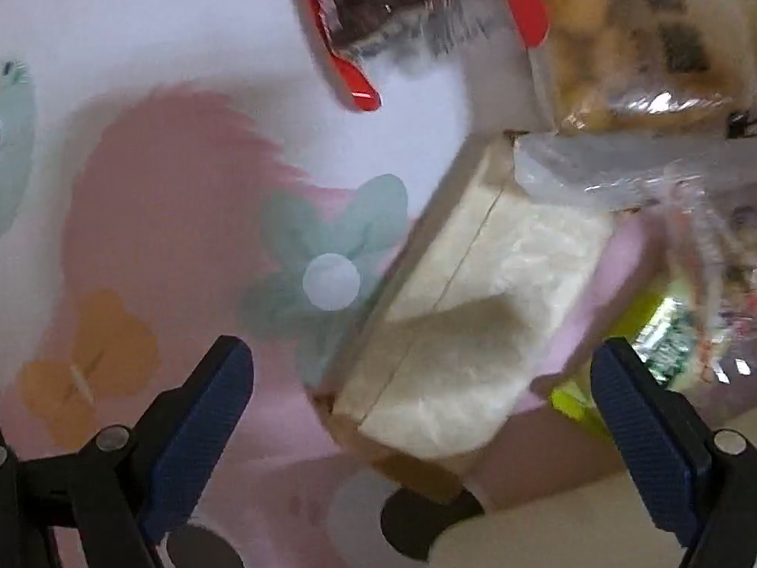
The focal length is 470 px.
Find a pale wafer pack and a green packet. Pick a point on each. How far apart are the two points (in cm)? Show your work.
Pale wafer pack: at (472, 310), depth ≈ 15.3 cm
Green packet: at (663, 348), depth ≈ 14.2 cm
Difference across the image ≈ 6.9 cm
Depth difference = 15.3 - 14.2 = 1.1 cm
Distance = √(difference across the image² + depth difference²) = √(6.9² + 1.1²) = 7.0 cm
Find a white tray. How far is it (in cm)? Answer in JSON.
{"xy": [572, 555], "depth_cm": 10.5}
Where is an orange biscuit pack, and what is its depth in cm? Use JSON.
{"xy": [634, 21], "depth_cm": 12.5}
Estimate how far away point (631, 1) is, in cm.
12.5
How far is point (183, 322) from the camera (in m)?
0.170
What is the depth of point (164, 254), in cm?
17.3
